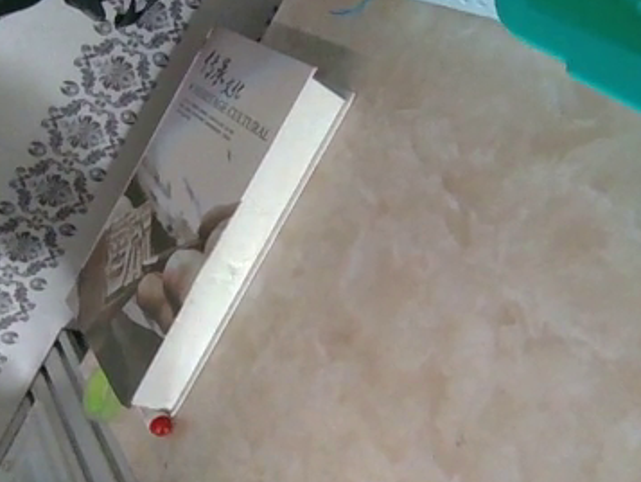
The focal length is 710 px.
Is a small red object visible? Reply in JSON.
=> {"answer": "yes"}
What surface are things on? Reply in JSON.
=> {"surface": "beige marbled surface"}
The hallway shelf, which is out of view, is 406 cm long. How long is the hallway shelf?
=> The hallway shelf is 406 cm long.
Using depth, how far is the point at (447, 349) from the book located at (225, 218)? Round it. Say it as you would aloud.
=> nineteen centimetres
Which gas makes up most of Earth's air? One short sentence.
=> Nitrogen makes up most of Earth's air.
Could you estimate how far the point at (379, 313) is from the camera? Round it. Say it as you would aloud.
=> forty-one centimetres
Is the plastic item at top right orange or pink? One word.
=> Teal
